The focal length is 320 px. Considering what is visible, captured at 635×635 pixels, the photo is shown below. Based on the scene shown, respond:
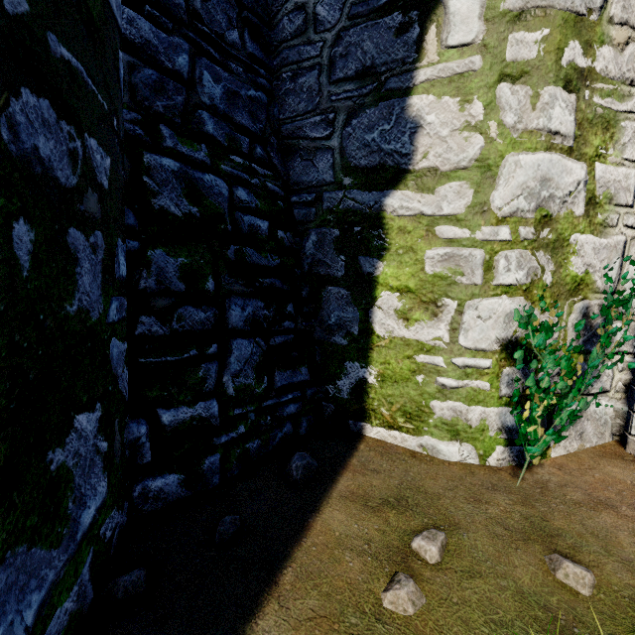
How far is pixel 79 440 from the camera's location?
1489mm

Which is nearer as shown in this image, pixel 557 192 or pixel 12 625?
pixel 12 625

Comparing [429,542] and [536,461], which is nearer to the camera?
[429,542]

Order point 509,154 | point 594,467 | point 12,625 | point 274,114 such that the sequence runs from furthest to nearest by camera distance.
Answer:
point 274,114 > point 594,467 > point 509,154 > point 12,625

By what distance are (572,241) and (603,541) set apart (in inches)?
96.2

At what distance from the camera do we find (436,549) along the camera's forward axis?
2045mm

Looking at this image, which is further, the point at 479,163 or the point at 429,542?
the point at 479,163

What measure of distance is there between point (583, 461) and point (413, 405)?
1765 mm

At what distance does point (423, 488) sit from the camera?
274cm

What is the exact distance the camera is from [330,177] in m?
3.61

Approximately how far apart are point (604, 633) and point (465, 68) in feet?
13.3

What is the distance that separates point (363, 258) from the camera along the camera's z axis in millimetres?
3480

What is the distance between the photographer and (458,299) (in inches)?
119

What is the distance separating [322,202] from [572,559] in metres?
3.71

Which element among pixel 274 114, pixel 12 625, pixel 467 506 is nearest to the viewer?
pixel 12 625

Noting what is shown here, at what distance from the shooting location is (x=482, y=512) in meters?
2.49

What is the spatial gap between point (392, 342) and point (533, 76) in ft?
8.66

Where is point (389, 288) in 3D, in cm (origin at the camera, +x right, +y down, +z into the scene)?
(76, -31, 336)

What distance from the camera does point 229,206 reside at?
10.4ft

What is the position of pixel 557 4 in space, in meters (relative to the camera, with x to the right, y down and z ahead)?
(1.99, -2.60, 2.63)

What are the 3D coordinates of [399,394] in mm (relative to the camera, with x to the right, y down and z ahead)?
(875, 822, 3395)

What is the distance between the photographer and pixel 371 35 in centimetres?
325

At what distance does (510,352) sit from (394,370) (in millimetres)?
1103
